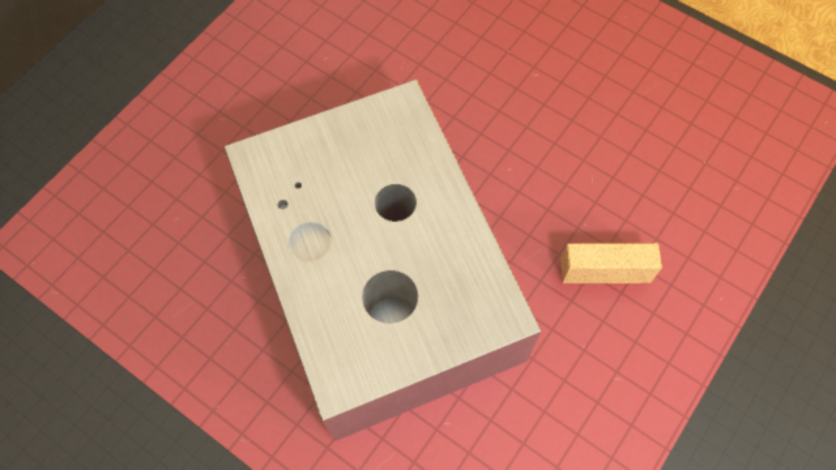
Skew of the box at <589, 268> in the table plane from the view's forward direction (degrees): 89°
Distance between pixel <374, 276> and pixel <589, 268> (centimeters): 13.0 centimetres
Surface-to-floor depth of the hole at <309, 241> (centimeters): 0.6 centimetres
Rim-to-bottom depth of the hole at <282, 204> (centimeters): 0.6 centimetres
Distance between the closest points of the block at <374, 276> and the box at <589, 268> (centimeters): 4.1 centimetres
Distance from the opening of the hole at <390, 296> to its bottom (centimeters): 4.4 centimetres
